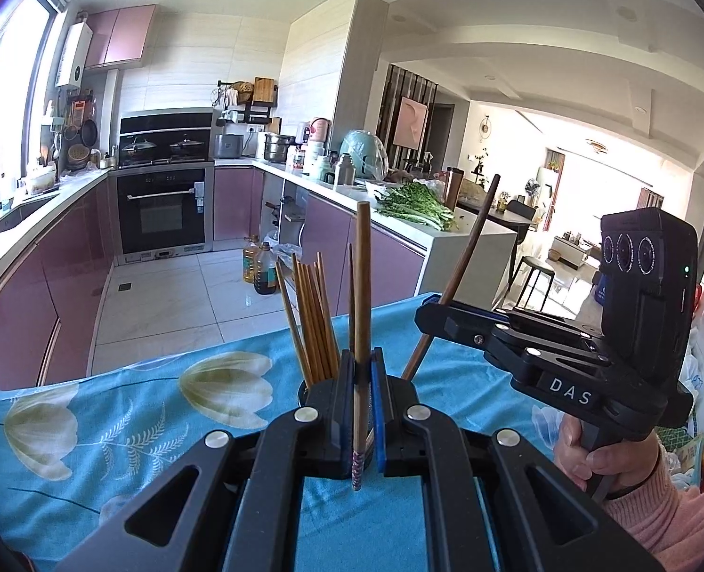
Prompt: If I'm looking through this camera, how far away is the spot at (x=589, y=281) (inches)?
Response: Its depth is about 136.9 inches.

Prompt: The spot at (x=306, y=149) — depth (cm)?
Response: The spot at (x=306, y=149) sits about 180.3 centimeters away.

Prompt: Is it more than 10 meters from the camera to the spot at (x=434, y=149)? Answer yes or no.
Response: No.

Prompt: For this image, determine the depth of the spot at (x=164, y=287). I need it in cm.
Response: I'd say 173.1 centimeters.

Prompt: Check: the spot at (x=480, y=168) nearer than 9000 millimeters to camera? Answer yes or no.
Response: Yes.

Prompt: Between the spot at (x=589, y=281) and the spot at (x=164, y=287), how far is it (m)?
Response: About 5.373 meters, straight-line.

